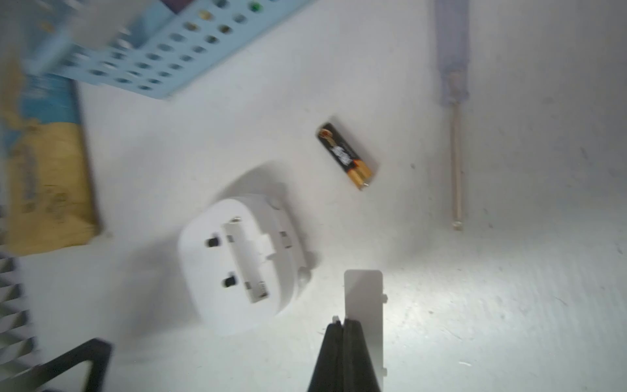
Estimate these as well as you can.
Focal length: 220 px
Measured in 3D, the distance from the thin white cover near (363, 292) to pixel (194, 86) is 23.3 centimeters.
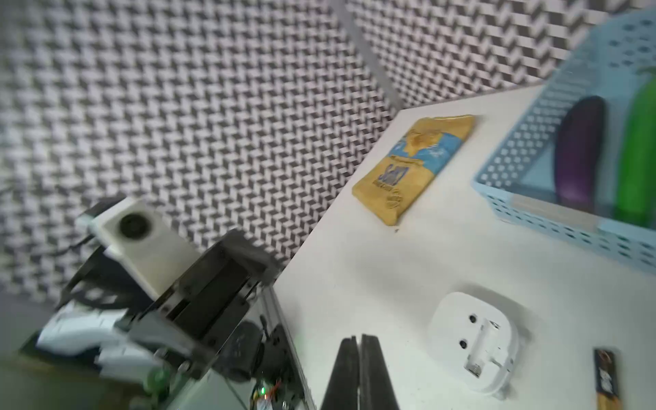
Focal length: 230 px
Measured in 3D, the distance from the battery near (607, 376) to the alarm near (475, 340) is 10.1 centimeters.
